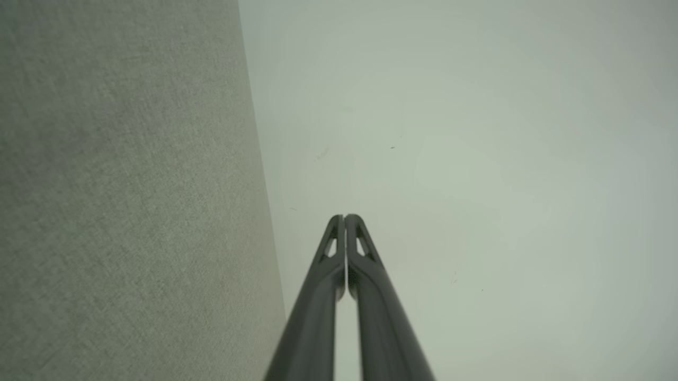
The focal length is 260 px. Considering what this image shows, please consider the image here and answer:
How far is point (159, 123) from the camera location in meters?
0.164

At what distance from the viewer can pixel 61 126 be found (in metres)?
0.108

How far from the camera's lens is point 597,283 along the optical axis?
2.224ft

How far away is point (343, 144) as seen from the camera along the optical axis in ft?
1.954

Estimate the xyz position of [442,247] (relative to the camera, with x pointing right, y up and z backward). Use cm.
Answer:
(28.9, -17.3, -70.3)

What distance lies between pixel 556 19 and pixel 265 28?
0.540 m

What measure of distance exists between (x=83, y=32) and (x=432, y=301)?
3.056ft

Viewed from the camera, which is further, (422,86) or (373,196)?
(373,196)

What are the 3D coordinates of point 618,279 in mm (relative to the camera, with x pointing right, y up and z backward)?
(767, -259, -666)

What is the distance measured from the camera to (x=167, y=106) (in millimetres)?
171

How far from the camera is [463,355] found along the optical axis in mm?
905

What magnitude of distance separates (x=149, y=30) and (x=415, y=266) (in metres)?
0.758

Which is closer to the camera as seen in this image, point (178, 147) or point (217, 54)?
point (178, 147)

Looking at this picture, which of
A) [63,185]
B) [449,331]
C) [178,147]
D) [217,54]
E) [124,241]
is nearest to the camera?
[63,185]

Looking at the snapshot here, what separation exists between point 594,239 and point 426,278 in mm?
424

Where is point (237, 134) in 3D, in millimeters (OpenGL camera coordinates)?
(-107, 53, -282)

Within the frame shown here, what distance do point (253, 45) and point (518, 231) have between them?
2.480 ft

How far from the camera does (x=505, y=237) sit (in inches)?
26.39

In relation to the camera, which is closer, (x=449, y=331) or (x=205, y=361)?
(x=205, y=361)

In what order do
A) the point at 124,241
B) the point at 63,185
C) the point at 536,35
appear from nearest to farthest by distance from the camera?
the point at 63,185 → the point at 124,241 → the point at 536,35

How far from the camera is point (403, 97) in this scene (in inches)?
21.19

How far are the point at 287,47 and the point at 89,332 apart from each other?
510 millimetres

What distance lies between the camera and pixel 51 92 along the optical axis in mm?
103
